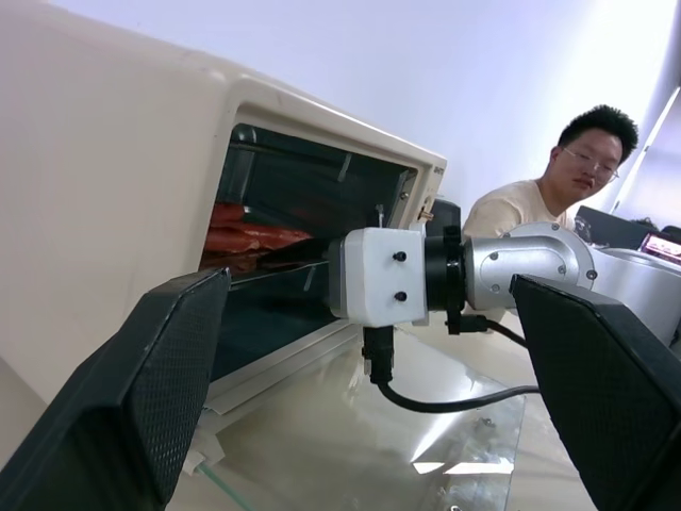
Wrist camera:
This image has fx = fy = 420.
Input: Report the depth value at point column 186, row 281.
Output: I'd estimate 0.085 m.
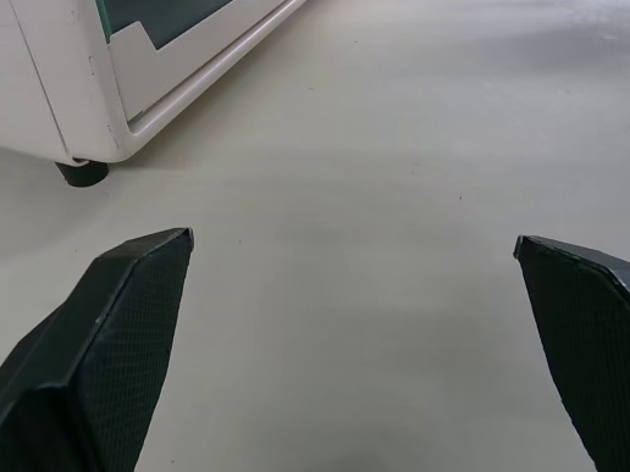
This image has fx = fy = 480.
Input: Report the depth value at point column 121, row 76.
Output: I'd estimate 0.162 m.
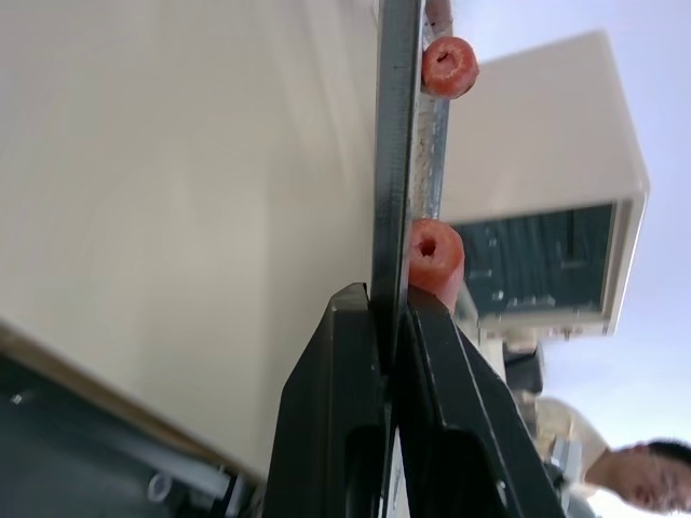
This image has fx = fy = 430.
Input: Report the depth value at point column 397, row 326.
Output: I'd estimate 0.074 m.
